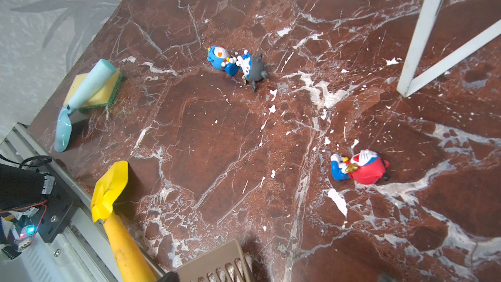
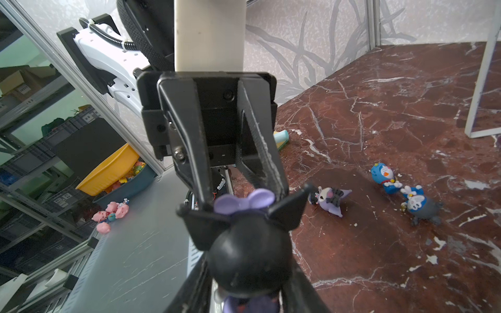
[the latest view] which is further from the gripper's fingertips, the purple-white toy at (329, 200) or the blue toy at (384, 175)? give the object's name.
blue toy
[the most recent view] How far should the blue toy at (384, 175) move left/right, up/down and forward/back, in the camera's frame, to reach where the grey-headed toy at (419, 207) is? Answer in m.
right 0.004, down 0.035 and back 0.052
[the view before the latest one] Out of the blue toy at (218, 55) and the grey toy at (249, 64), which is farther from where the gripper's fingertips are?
blue toy
